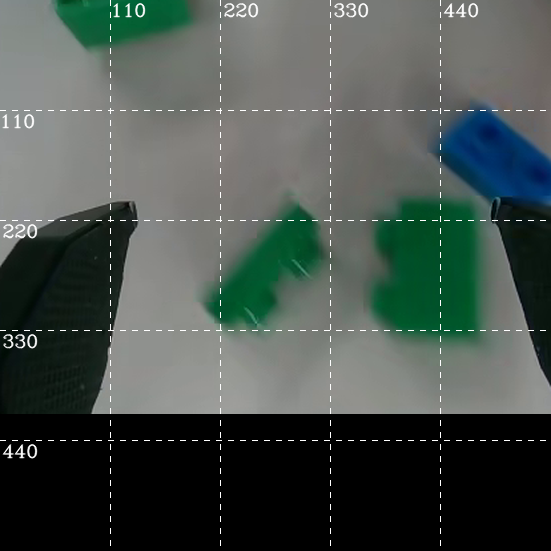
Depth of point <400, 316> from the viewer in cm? 12.7 centimeters
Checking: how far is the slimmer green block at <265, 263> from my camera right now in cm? 13.0 centimeters
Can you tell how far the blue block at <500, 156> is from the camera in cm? 13.5 centimeters
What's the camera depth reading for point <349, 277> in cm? 14.6 centimeters
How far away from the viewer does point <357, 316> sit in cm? 14.3 centimeters
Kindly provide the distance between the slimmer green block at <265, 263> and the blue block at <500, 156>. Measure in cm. 6.7 centimeters
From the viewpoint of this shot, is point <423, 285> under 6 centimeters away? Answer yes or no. No
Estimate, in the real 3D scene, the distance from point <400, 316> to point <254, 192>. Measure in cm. 5.4 centimeters
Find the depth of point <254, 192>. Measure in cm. 15.4 centimeters
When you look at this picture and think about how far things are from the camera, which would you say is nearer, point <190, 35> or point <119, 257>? Point <119, 257>
